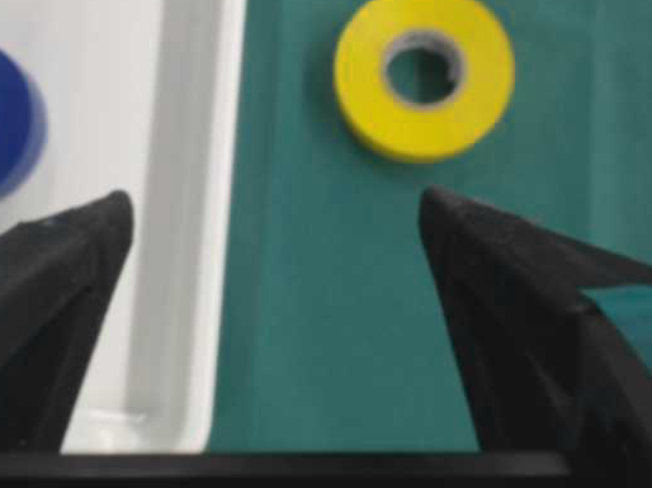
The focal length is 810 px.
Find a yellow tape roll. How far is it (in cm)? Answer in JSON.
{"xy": [433, 18], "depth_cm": 34.4}
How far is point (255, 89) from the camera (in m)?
0.362
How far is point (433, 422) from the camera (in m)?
0.337
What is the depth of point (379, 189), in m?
0.354
